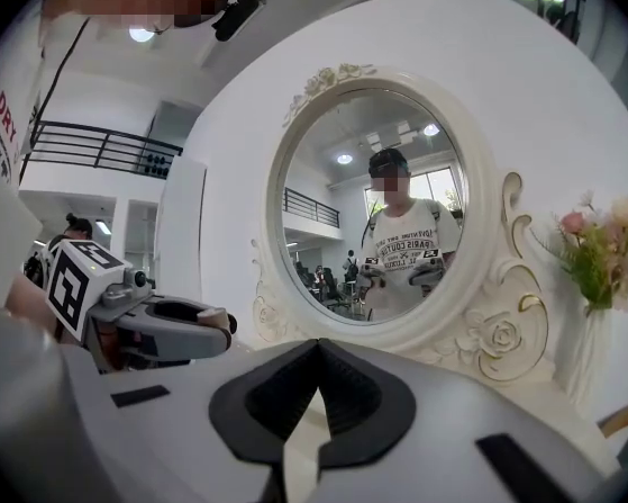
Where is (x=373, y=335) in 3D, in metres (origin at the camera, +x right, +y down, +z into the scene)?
(0.105, 0.148, 0.269)

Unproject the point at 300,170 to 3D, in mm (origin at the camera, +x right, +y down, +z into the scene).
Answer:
(-40, -235, 466)

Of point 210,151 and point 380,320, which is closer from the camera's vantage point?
point 380,320

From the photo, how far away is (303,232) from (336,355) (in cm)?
37.7

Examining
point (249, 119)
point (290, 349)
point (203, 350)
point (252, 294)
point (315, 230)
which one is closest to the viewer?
point (290, 349)

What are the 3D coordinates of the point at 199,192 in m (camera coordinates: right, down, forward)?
(-0.836, -0.430, 1.078)

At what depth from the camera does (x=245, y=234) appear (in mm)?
599

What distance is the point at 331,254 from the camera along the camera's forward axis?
38.3 centimetres

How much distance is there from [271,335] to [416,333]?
0.38 m

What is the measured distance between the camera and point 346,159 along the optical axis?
1.227ft

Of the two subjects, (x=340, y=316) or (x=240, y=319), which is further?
(x=240, y=319)

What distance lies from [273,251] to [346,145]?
0.33m

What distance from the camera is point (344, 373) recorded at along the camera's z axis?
2.74 inches

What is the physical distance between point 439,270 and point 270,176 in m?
0.49

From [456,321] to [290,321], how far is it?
355 millimetres

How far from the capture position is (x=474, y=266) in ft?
0.60

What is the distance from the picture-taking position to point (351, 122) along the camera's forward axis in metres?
0.36

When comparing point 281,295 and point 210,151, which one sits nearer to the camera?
point 281,295

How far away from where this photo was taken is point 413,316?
23.3cm

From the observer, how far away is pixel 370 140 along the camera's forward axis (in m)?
0.33

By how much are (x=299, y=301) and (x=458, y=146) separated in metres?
0.45

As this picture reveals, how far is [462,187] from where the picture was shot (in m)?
0.21

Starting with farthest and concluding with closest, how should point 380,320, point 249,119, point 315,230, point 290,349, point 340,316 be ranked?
point 249,119 > point 315,230 > point 340,316 > point 380,320 > point 290,349
